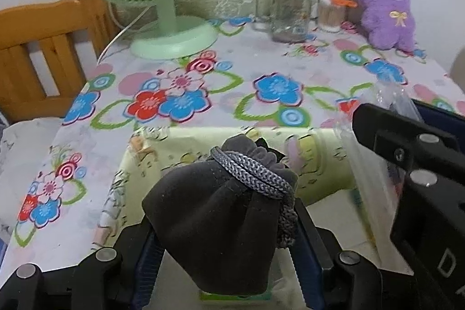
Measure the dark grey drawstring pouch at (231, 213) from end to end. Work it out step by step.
Actual size ≈ 4.6 cm
Edges: (189, 164), (271, 259)
Size in the image = sqrt((271 - 189)^2 + (259 - 164)^2) = 125 px
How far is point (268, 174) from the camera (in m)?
0.095
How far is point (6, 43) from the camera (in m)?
0.575
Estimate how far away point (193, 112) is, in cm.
37.6
